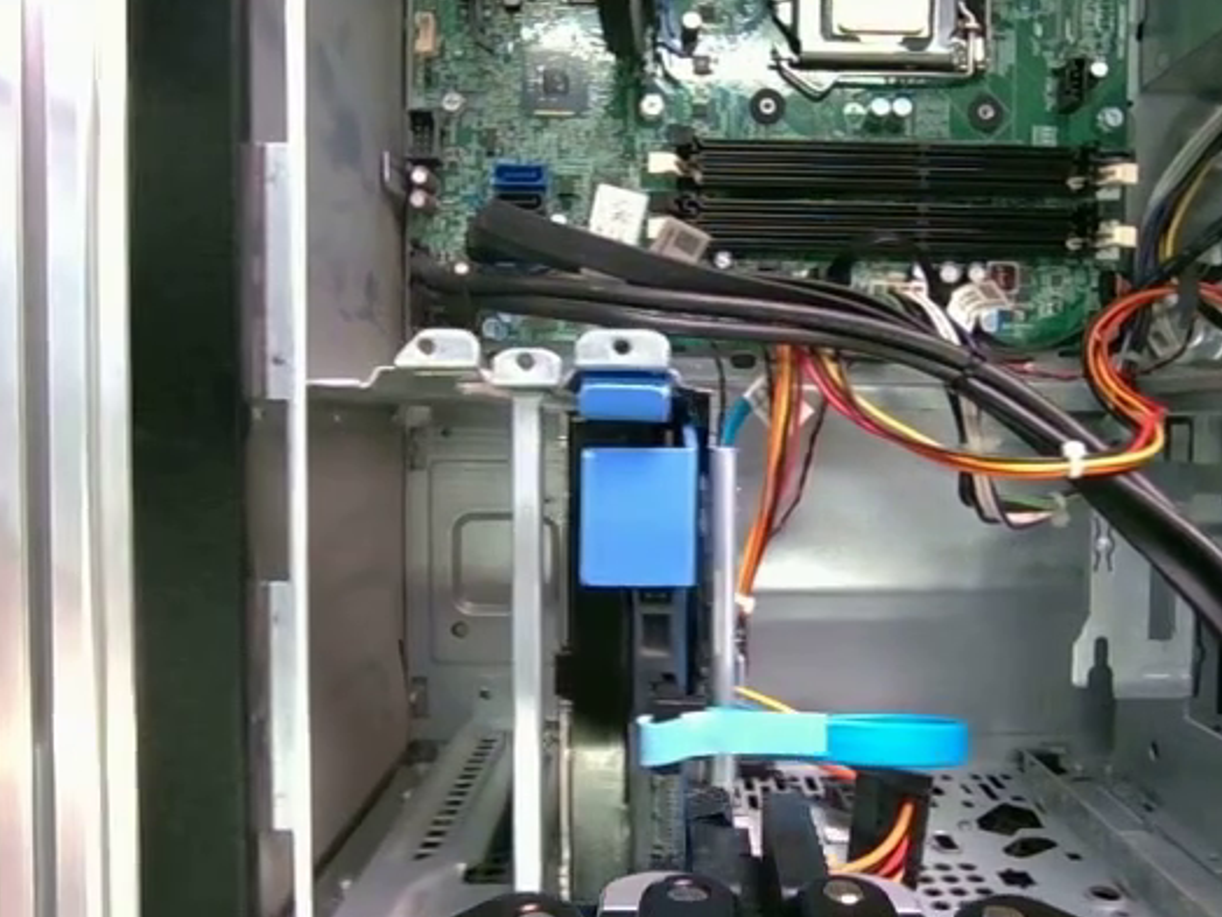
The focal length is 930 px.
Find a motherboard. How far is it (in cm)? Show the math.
Position in the image: (777, 80)
Endpoints: (411, 119), (1127, 119)
Apparent size = 1127 - 411 = 716 px
Physical size: about 24.0 cm
Distance from the camera = focal length * physical size / apparent size = 930 * 24.0 / 716 = 31.2 cm
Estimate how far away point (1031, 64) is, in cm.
31.3
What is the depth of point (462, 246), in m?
0.307
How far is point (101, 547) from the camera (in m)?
0.322
